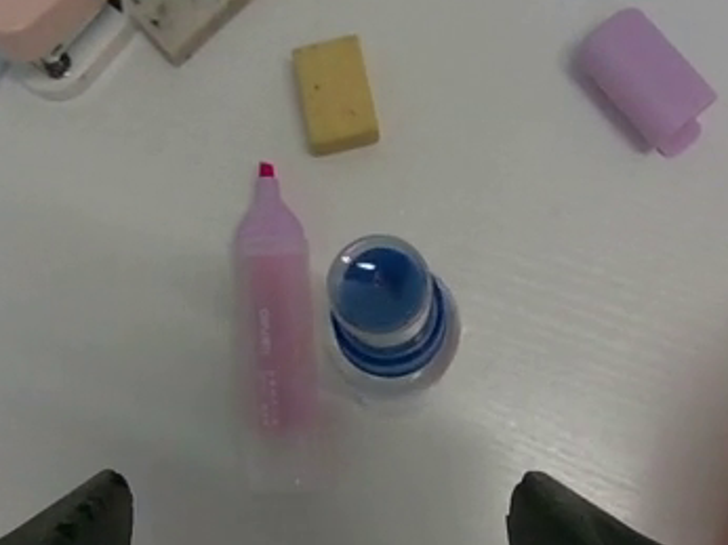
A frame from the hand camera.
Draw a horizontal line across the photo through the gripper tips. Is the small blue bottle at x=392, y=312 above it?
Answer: yes
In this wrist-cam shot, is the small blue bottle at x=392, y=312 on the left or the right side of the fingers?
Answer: right
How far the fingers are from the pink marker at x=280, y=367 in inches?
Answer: 4 inches
